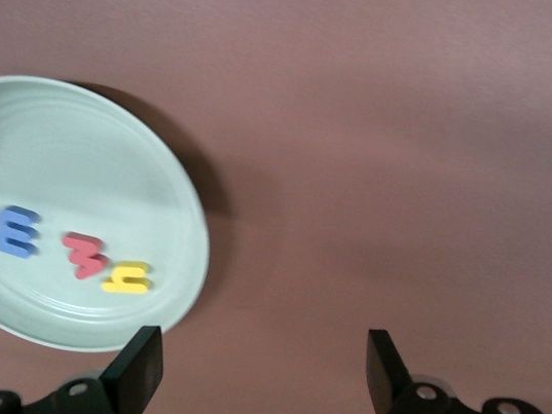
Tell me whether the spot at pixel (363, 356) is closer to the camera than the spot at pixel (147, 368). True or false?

False.

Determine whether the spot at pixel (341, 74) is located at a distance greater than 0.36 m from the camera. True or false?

False.

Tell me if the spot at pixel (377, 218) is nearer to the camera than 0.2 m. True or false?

False.

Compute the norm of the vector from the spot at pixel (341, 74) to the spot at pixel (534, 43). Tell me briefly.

Best guess: 0.113 m.

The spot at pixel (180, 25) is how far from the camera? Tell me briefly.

It's about 0.234 m away.

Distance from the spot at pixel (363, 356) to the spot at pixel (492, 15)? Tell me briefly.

Best guess: 0.260 m.

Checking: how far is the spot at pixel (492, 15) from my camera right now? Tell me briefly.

The spot at pixel (492, 15) sits about 0.220 m away.

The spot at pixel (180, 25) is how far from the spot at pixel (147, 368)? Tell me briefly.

They're about 0.189 m apart.

